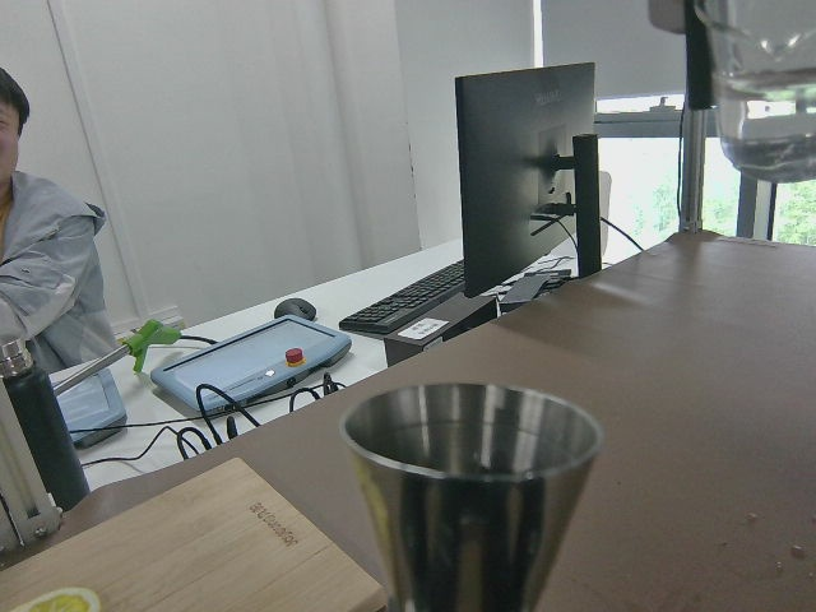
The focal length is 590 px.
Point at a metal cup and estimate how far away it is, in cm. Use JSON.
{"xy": [468, 481], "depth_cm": 9.0}
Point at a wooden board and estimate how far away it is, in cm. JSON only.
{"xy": [219, 542], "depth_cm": 47.6}
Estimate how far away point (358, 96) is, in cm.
241.7
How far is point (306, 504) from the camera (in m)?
0.53
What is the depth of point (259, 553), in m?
0.46
